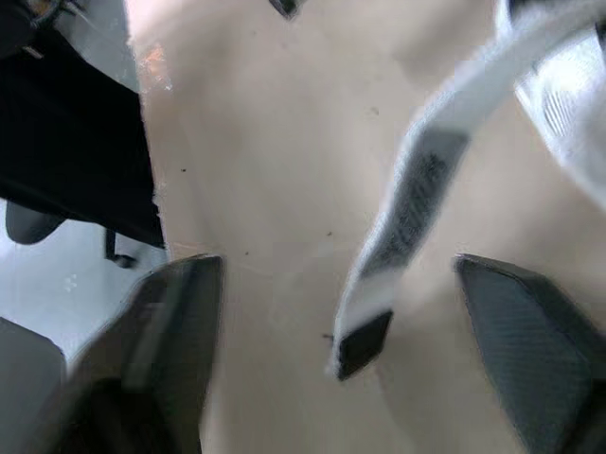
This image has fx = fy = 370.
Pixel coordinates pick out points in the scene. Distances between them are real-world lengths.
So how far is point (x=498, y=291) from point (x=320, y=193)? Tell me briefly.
Point (x=498, y=291) and point (x=320, y=193) sit about 7.6 cm from each other.
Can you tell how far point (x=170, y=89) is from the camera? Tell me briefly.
Measured from the camera, point (x=170, y=89) is 22.3 cm away.
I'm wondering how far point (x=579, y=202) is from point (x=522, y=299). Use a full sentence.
The segment joining point (x=522, y=299) and point (x=579, y=202) has a length of 4.5 cm.
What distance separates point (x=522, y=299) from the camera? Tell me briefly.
The scene depth at point (x=522, y=299) is 7.1 cm.
